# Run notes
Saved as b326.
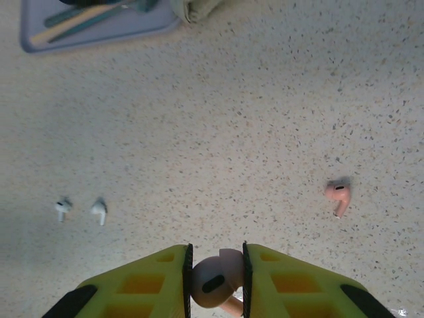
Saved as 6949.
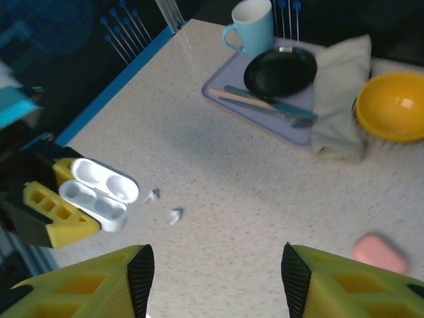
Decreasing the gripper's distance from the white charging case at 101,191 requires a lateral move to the left.
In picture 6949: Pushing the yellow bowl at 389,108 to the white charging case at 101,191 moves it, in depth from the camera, closer
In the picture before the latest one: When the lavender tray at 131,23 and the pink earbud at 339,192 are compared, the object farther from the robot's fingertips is the lavender tray.
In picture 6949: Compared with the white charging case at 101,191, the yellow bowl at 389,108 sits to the right in the photo.
